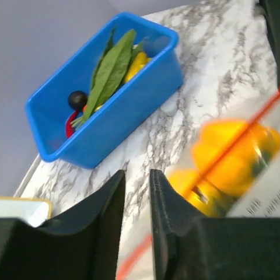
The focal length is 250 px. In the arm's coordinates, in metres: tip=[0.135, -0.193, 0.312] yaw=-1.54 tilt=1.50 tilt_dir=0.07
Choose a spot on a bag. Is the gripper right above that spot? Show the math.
Bag: at (279, 175)
Going straight down, the gripper lands at: (243, 259)
Gap right in the image ≈ 0.076 m
Gap up in the image ≈ 0.016 m
Image right, in the arm's axes = (cos(yaw), sin(yaw)) = (cos(-1.54), sin(-1.54)) = (0.031, -1.000)
Image up, in the arm's axes = (-sin(yaw), cos(yaw)) = (1.000, 0.031)
Move = gap right * image right + gap up * image up = 0.076 * (0.031, -1.000) + 0.016 * (1.000, 0.031) = (0.018, -0.076) m
Target = tip + move = (0.135, -0.193) + (0.018, -0.076) = (0.153, -0.269) m
Distance to move = sqrt(0.018^2 + (-0.076)^2) = 0.078 m
Lined up (within 0.02 m)? 0.078 >= 0.02, so no
